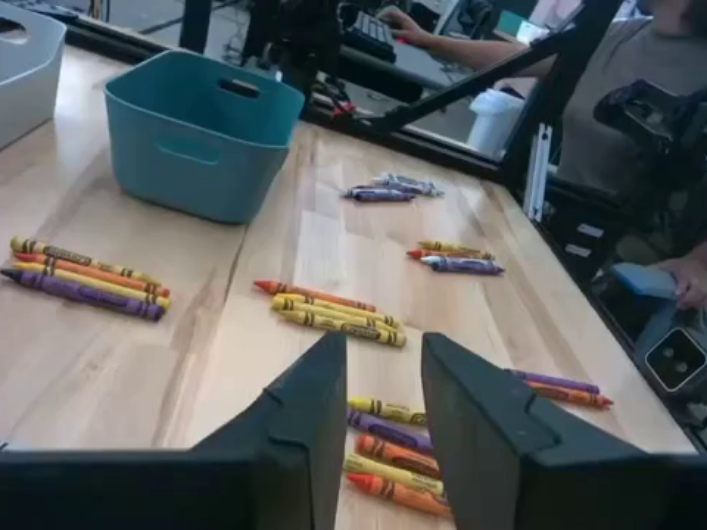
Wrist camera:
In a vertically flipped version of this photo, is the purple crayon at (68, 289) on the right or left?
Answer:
left
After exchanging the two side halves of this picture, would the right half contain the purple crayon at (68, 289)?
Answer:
yes
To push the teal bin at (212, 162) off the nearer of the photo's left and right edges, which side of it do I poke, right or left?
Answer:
right
